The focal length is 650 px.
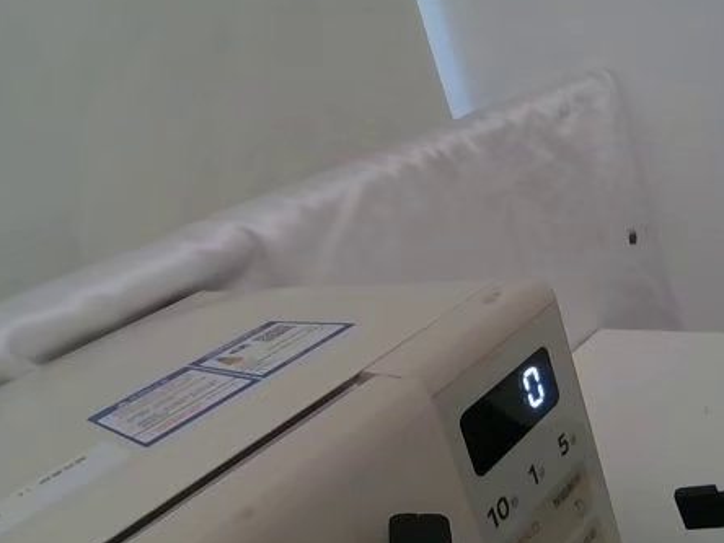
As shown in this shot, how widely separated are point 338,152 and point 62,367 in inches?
17.63

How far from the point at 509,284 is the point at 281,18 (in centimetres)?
55.2

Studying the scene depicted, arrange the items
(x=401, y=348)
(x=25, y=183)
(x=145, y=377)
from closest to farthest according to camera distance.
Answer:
(x=401, y=348), (x=145, y=377), (x=25, y=183)

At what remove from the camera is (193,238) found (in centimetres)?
47.4

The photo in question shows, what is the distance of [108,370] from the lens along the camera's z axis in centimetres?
32.4

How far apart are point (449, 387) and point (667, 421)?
1.463ft

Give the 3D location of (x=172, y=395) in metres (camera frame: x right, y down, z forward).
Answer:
(-0.073, 0.048, 0.248)

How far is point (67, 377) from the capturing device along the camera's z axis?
0.343 meters

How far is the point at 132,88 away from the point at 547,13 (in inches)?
20.47

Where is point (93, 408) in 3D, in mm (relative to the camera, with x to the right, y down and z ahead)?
(-111, 57, 267)

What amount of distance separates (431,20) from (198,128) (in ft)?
1.485

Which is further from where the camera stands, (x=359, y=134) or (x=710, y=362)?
(x=359, y=134)

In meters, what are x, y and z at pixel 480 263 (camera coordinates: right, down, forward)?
(0.123, -0.008, 0.670)

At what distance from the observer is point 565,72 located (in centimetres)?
83.0

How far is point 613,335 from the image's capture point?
2.541 ft

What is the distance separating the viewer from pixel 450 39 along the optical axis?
3.023ft

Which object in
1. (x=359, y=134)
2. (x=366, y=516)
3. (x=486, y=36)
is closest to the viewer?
(x=366, y=516)

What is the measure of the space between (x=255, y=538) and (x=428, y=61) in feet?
2.636

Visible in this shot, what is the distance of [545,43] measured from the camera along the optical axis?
83.4cm

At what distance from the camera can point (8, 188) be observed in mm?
510

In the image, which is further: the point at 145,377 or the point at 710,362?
the point at 710,362

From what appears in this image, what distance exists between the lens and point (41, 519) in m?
0.180

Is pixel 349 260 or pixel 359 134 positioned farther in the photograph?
pixel 359 134
